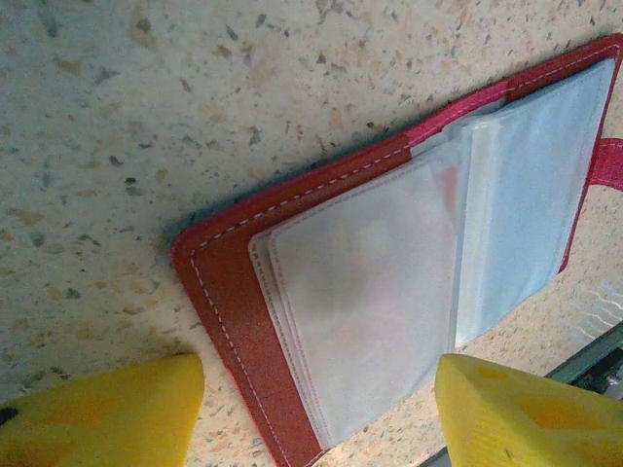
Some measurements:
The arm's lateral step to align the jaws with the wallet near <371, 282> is 1.4cm to the right.
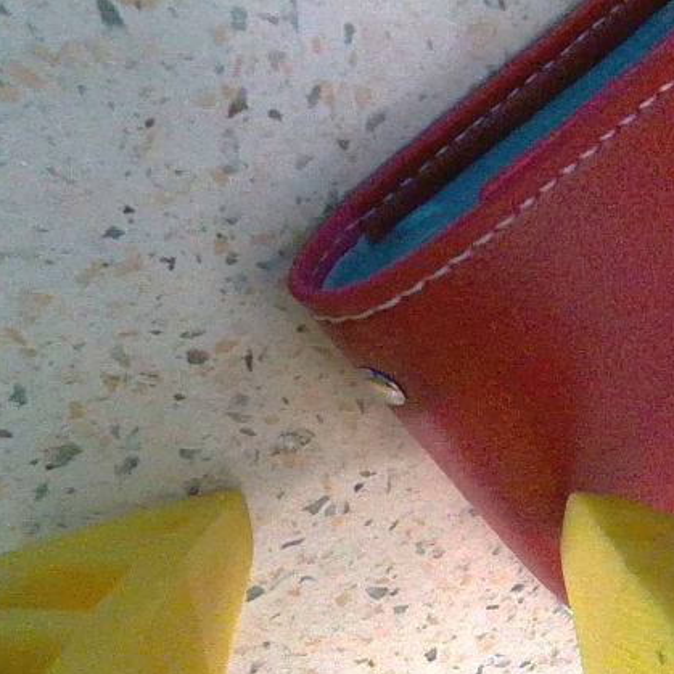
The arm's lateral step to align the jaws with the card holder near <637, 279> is 2.9cm to the right.
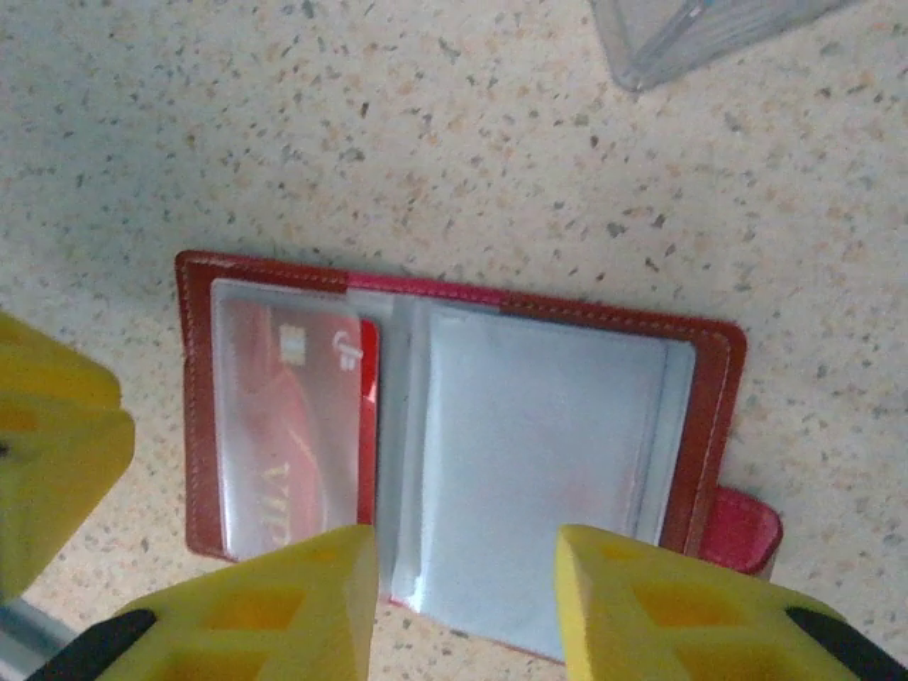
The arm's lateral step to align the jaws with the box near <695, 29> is 5.0cm to the right.
